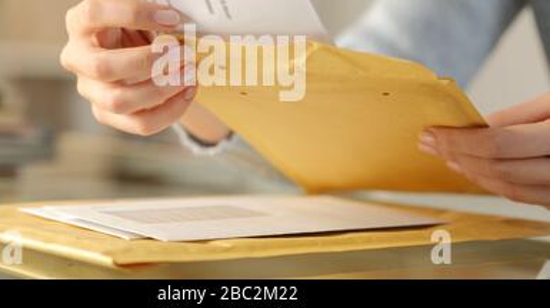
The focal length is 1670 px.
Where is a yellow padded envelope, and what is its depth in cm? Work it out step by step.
Location: (350, 121)
Opposite edges: (199, 99), (485, 124)
Size in the image = √((485 − 199)² + (124 − 99)²) = 287 px
Real size ≈ 15.5 cm
Distance = focal length × real size / size in the image = 1670 × 15.5 / 287 = 90.2 cm
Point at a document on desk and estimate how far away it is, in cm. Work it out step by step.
Location: (232, 216)
Opposite edges: (23, 210), (437, 218)
Size in the image = √((437 − 23)² + (218 − 210)²) = 414 px
Real size ≈ 21.6 cm
Distance = focal length × real size / size in the image = 1670 × 21.6 / 414 = 87.1 cm
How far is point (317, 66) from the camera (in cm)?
80.9
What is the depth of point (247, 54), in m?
0.830
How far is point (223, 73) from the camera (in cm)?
86.7
